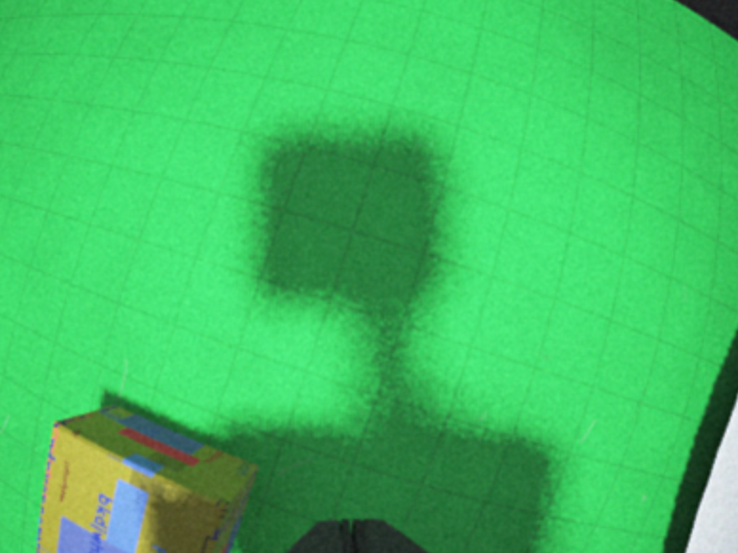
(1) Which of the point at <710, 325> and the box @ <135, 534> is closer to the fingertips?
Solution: The box @ <135, 534>
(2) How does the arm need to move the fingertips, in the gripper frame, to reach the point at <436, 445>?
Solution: Right 1.0 in / up 0.0 in / forward 1.2 in
